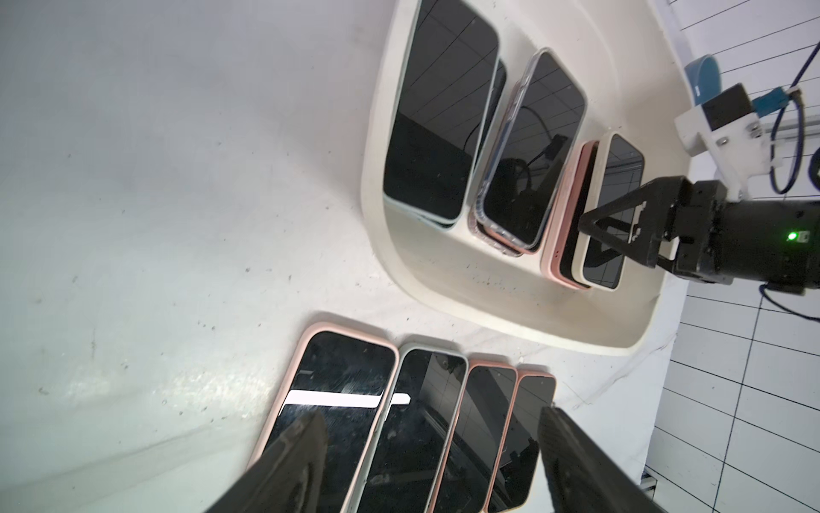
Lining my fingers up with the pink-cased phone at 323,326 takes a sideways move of 0.07 m to the left.
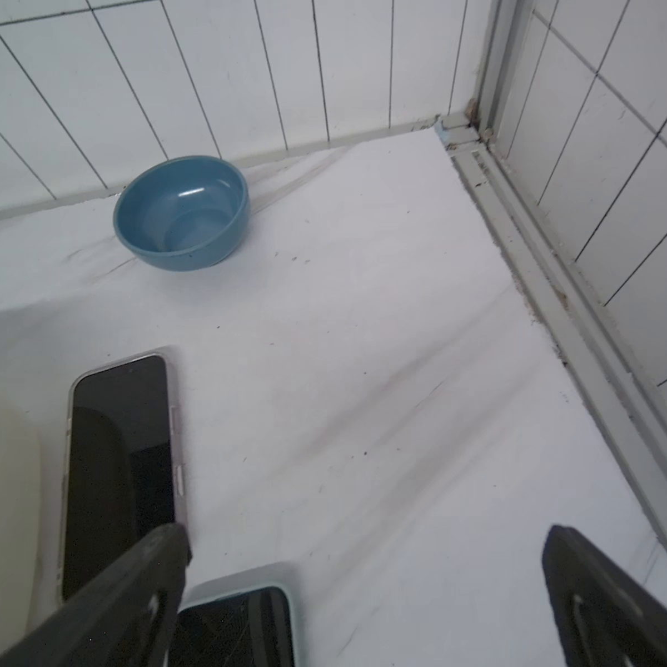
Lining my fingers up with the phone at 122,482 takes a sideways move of 0.17 m to the left.
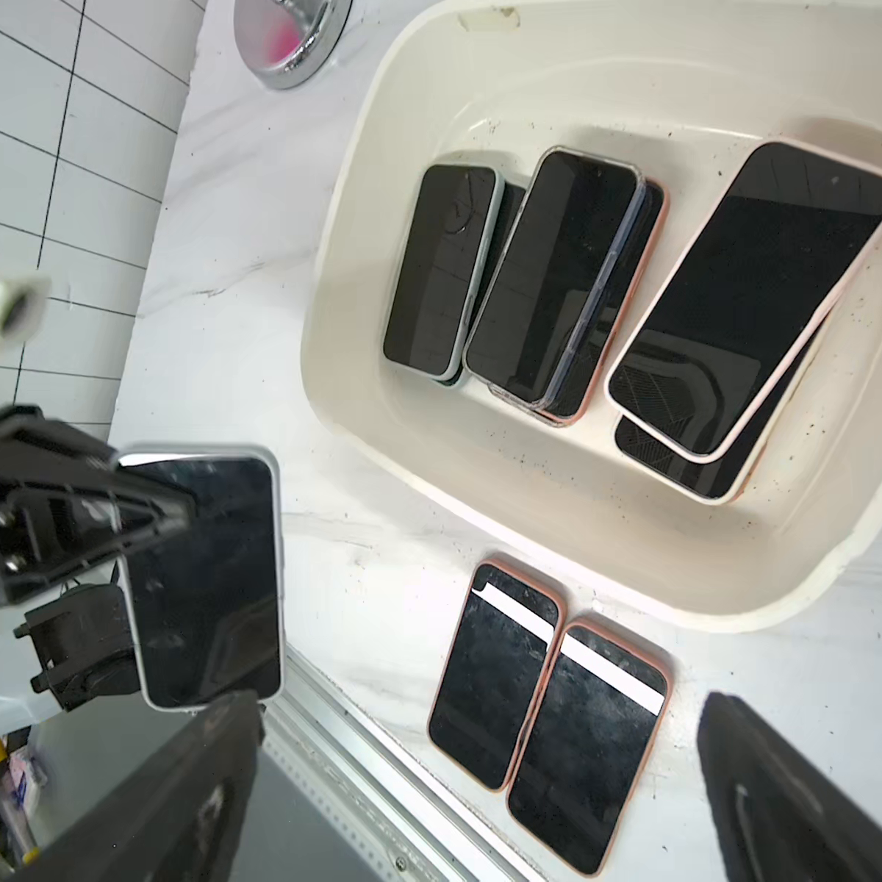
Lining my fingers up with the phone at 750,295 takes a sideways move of 0.14 m to the right.
